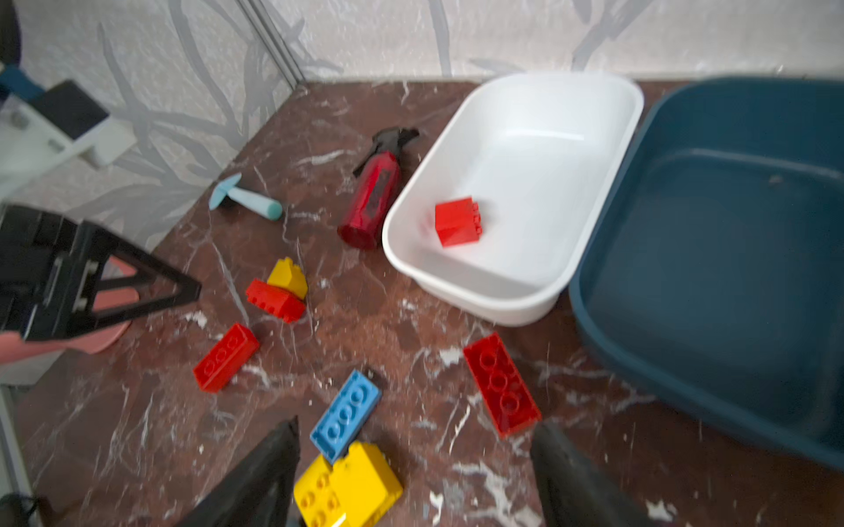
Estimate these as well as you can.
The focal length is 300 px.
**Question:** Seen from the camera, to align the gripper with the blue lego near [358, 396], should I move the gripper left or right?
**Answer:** left

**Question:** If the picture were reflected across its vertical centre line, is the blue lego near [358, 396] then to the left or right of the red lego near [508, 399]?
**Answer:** right

